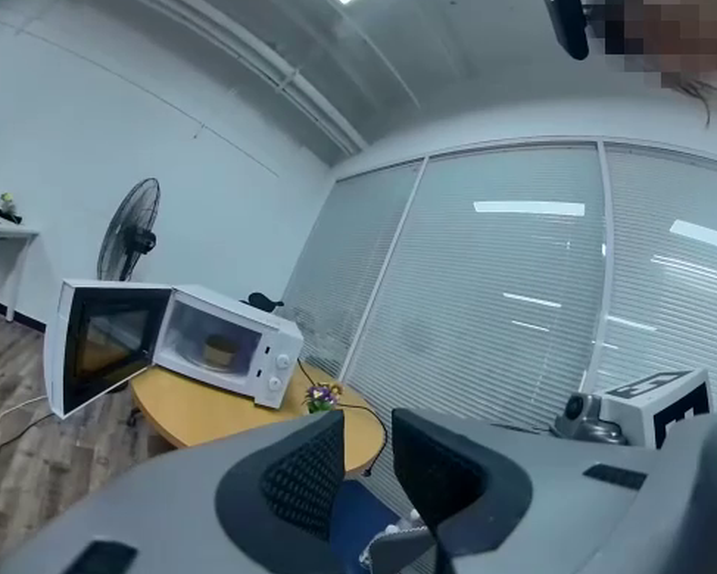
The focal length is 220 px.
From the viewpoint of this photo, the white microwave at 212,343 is 0.67 m away.
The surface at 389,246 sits 1.40 m from the camera.
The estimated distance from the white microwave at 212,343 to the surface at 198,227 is 1.51 m.
